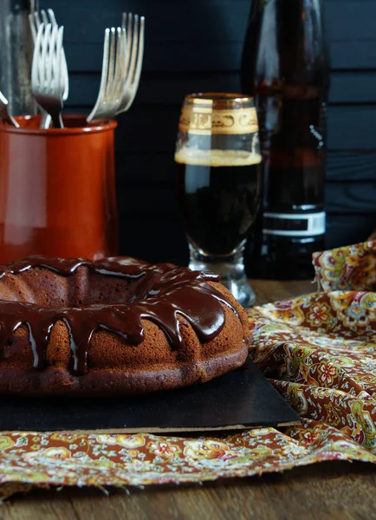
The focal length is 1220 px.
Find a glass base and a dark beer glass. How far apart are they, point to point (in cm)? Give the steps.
Glass base: pixel (226, 273), depth ≈ 101.1 cm
Dark beer glass: pixel (218, 183), depth ≈ 97.1 cm
Gap across the image ≈ 7.2 cm
Depth gap = 101.1 - 97.1 = 4.0 cm
Straight-line distance = √(gap across the image² + depth gap²) = √(7.2² + 4.0²) = 8.2 cm
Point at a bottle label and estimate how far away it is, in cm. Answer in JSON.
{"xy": [294, 224], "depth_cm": 107.2}
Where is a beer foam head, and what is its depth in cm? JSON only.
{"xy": [217, 158], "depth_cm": 96.9}
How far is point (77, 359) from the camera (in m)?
0.76
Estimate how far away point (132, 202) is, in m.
1.17
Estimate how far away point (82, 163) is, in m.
0.96
